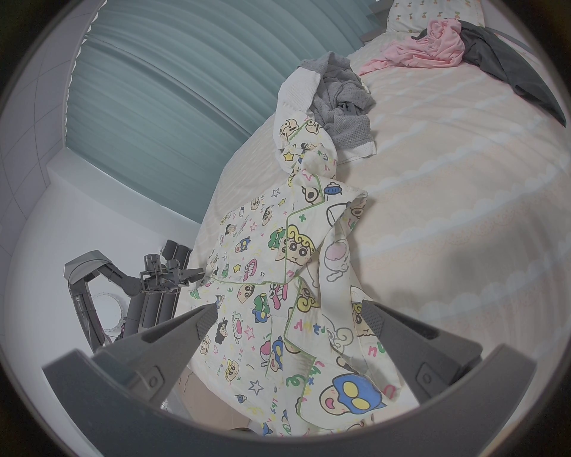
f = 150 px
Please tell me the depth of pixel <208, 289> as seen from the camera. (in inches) 15.2 in
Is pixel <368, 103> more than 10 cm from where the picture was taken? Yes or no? yes
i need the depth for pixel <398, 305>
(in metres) 0.117 m
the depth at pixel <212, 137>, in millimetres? 1288 mm
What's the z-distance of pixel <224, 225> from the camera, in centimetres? 53.9 cm
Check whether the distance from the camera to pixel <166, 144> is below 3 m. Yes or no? yes
